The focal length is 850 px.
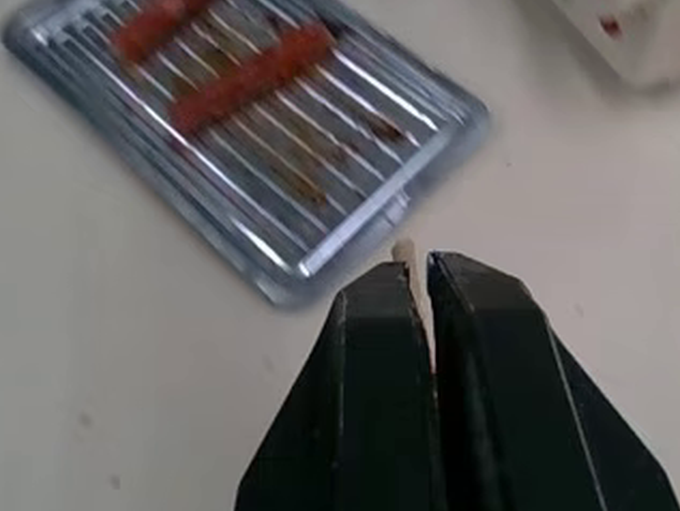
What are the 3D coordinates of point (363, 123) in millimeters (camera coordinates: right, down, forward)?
(12, -67, 424)

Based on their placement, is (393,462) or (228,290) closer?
(393,462)

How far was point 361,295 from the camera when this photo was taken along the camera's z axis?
8.3cm

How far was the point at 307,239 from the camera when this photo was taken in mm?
394

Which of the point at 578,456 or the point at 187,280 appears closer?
the point at 578,456

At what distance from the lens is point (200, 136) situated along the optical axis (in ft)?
1.38

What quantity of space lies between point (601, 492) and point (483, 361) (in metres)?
0.01

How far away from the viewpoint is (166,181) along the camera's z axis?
0.41 m

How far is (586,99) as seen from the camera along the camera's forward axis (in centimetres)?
43.1

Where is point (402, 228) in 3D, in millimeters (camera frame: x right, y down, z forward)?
(30, -13, 397)

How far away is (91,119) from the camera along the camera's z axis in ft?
1.42

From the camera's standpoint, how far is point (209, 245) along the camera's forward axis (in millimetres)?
399

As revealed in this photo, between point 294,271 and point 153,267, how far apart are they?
66mm

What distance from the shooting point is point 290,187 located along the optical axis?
0.41 m

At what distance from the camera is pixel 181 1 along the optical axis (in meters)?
0.45

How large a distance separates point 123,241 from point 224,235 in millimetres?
48

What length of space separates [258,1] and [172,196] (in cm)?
12.9

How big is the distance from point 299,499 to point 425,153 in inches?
14.27

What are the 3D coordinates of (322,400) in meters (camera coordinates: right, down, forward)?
(-0.001, 0.012, 0.071)

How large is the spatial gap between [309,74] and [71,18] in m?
0.14

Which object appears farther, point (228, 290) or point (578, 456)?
point (228, 290)
